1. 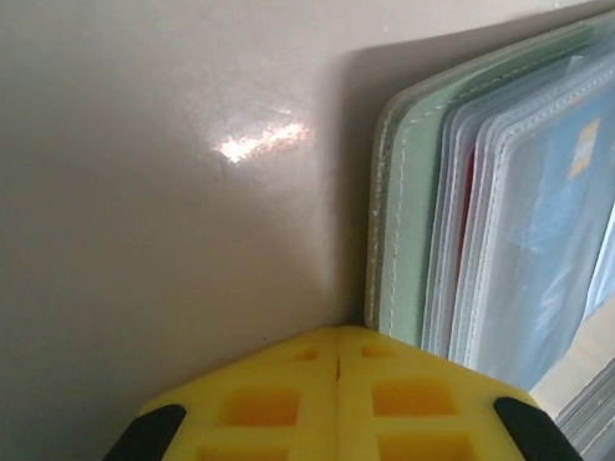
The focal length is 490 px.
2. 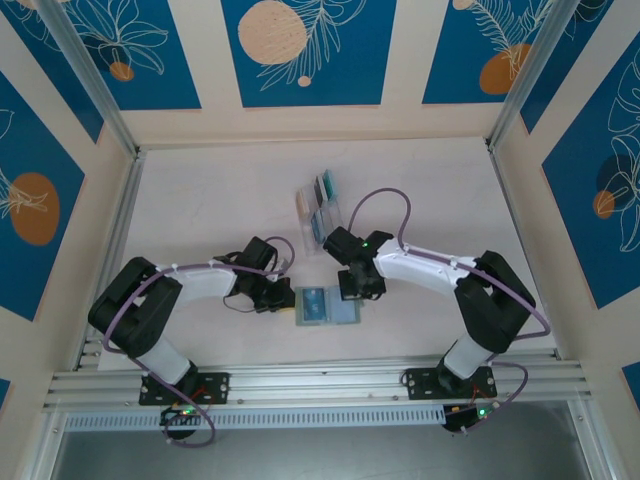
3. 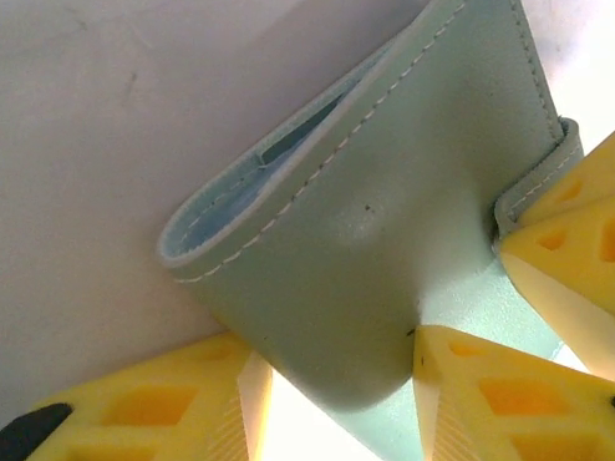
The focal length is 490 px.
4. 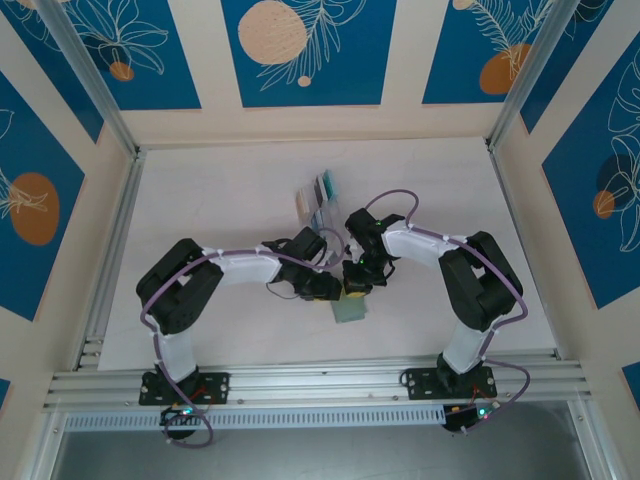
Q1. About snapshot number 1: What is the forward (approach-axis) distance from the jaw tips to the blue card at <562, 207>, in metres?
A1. 0.016 m forward.

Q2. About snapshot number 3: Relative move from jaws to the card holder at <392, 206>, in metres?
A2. 0.009 m right, 0.030 m up and 0.003 m forward in the hand's frame.

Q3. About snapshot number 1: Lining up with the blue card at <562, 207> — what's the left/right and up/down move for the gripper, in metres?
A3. 0.045 m right and 0.022 m up in the gripper's own frame.

